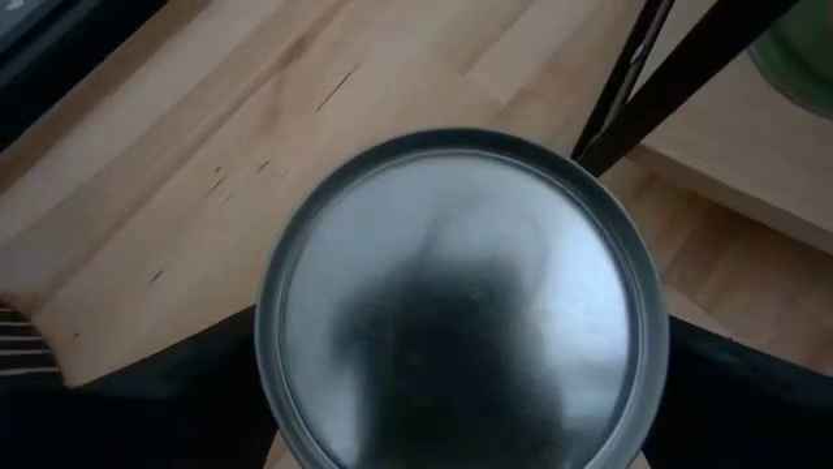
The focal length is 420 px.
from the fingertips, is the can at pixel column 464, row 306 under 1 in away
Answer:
No.
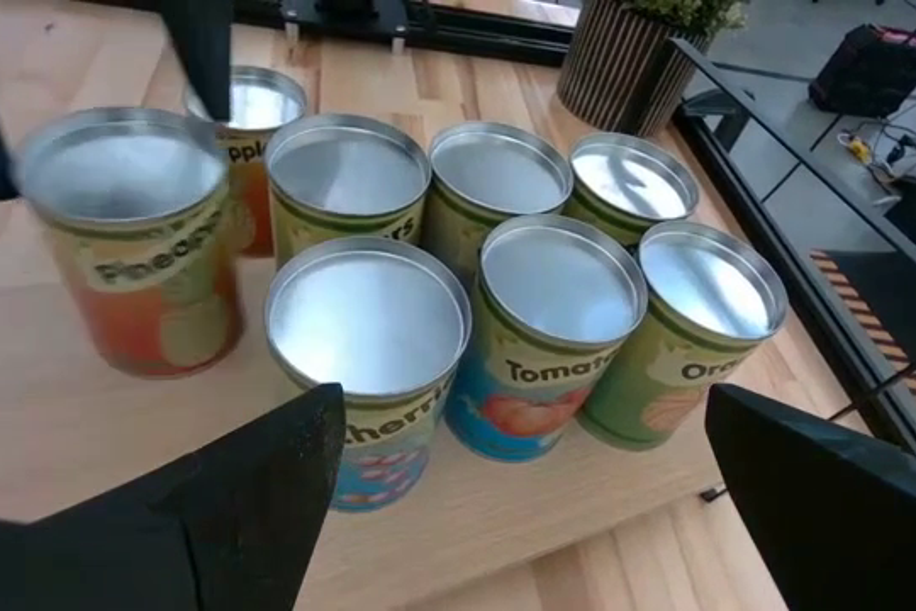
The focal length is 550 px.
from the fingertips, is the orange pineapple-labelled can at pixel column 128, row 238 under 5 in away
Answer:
No.
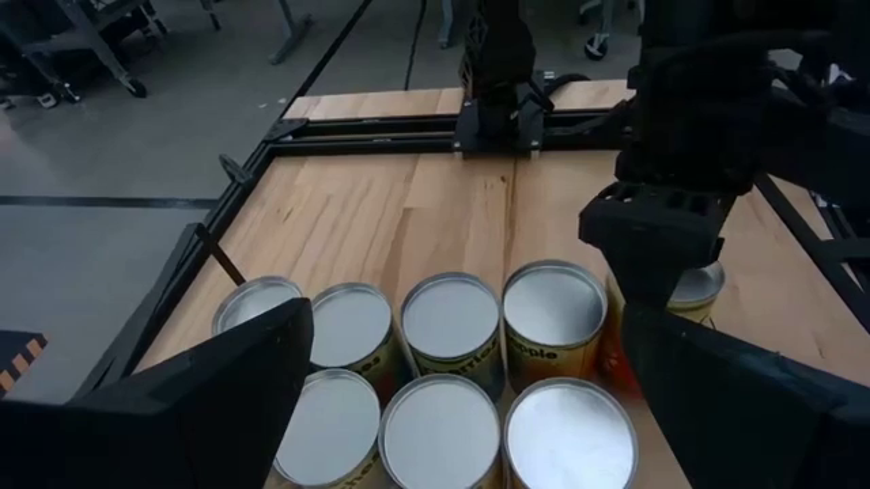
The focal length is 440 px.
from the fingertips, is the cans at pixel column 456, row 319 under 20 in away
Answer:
Yes.
